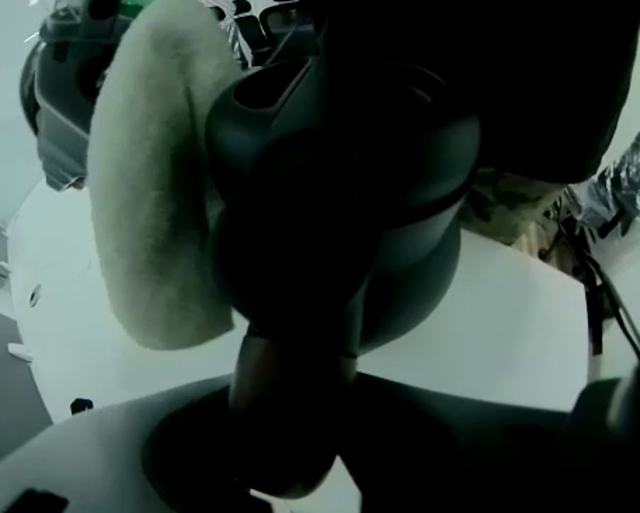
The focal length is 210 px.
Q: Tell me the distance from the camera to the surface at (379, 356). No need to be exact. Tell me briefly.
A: Maybe 220 mm.
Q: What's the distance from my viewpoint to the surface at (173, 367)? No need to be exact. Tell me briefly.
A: Looks like 210 mm.
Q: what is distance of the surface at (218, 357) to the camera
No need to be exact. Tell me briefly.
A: I'd estimate 220 mm.
